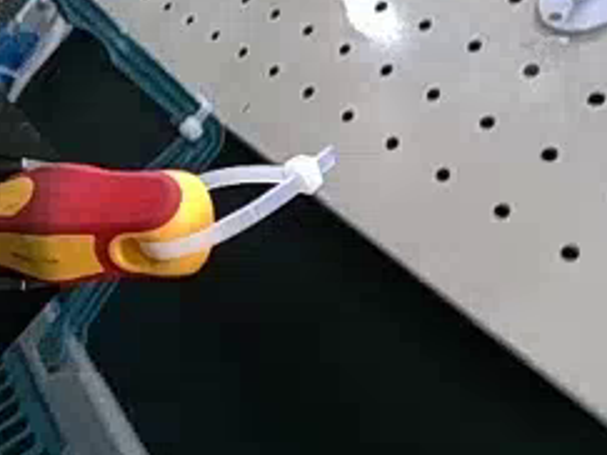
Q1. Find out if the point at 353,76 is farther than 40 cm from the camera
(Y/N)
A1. N

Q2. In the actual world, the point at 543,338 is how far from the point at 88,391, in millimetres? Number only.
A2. 209

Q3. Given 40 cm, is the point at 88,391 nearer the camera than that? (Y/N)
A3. Y

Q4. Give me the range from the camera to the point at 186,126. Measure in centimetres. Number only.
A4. 22.0

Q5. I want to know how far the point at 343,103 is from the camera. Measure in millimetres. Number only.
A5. 267

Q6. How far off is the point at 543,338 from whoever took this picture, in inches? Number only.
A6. 7.7

